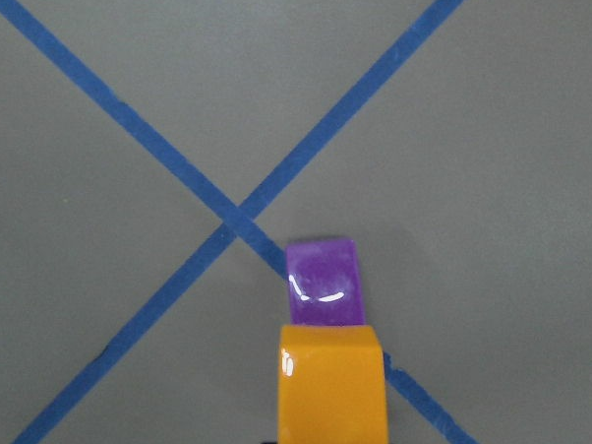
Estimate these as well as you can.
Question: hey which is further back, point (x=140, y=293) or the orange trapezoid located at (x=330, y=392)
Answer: point (x=140, y=293)

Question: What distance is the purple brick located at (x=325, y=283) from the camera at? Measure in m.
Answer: around 0.195 meters

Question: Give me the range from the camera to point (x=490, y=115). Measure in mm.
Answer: around 216 millimeters

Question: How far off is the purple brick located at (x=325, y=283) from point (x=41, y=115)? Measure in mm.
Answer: around 159 millimeters

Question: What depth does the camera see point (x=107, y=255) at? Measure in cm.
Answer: around 22.1 centimeters

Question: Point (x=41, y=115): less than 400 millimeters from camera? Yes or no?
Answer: yes

